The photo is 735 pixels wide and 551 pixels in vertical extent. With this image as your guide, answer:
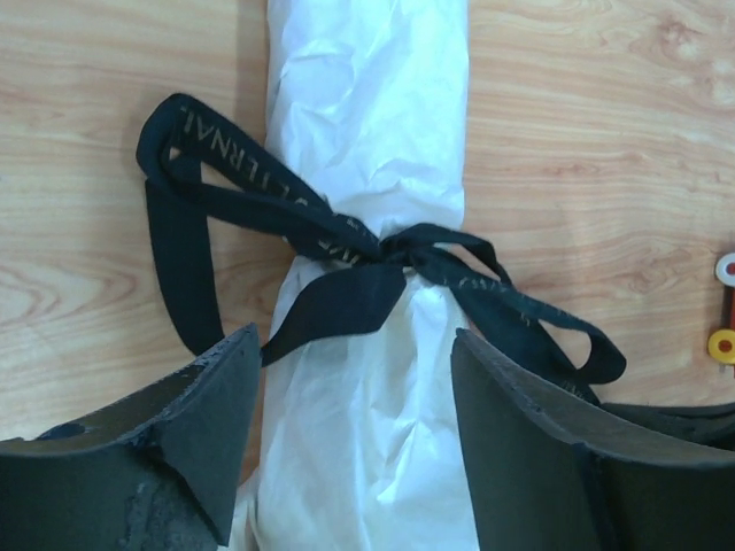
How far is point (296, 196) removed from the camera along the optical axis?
201 millimetres

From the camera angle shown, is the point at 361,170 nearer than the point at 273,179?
No

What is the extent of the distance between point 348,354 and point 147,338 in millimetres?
89

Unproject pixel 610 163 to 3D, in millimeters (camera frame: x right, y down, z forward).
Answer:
(174, -80, 357)

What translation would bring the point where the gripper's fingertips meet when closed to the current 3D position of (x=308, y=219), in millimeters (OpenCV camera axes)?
(-19, -40, 43)

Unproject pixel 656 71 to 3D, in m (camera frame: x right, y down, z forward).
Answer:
(0.221, -0.156, 0.382)

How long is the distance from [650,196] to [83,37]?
38.0 cm

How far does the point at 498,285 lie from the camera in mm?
243

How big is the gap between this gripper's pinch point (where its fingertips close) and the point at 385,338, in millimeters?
66

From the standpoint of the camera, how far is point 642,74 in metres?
0.374

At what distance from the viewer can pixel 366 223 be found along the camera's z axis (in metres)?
0.220

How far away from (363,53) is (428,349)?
133mm

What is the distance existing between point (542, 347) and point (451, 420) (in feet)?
0.289

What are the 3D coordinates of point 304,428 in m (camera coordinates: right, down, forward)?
(-0.026, 0.062, 0.201)

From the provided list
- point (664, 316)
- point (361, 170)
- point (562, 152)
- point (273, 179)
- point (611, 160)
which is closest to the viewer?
point (273, 179)

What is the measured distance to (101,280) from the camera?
8.09 inches

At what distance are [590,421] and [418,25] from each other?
0.203 metres

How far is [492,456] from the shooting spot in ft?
0.337

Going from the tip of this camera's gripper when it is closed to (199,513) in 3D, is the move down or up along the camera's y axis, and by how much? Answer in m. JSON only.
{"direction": "down", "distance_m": 0.024}

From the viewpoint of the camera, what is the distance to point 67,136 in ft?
0.652

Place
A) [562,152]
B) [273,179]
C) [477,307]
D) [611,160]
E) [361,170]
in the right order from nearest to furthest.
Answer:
[273,179], [361,170], [477,307], [562,152], [611,160]

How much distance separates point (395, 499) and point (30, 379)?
0.155 metres

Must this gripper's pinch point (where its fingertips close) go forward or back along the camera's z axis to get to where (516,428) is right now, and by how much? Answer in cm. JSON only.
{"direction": "back", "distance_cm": 6.2}

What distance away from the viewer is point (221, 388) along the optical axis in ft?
0.334

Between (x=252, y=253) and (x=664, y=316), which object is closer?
(x=252, y=253)

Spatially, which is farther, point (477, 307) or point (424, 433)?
point (477, 307)

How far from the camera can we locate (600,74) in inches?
13.83
